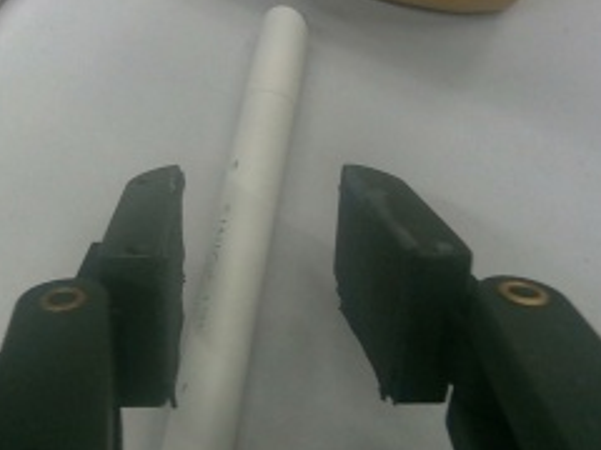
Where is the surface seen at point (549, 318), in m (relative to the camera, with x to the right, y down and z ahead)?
(0.030, 0.011, 0.071)

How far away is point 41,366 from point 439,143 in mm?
105

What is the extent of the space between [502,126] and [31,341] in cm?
11.7

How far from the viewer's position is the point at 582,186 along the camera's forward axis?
0.434 feet

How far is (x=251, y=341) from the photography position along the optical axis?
111 millimetres

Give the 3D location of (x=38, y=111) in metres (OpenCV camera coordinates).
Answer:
(-0.067, -0.029, 0.131)

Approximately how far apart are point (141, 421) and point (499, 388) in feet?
0.228

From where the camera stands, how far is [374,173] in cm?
9.9

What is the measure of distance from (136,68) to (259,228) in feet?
0.188

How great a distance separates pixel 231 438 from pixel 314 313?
0.098 feet

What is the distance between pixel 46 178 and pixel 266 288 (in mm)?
59

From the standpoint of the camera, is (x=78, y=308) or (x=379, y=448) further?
(x=379, y=448)

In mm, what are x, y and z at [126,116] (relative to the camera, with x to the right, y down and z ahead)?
(-44, -28, 132)

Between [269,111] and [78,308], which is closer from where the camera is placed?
[78,308]

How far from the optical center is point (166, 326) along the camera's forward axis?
74 millimetres

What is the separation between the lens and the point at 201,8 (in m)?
0.147

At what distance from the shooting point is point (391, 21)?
149 millimetres

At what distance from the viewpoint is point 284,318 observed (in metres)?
0.115

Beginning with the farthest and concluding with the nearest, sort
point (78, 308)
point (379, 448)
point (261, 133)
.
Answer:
point (261, 133) > point (379, 448) > point (78, 308)

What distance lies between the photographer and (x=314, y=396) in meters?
0.109

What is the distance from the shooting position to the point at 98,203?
0.401ft

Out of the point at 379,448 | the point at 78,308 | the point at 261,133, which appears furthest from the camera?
the point at 261,133

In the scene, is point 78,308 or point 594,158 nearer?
point 78,308
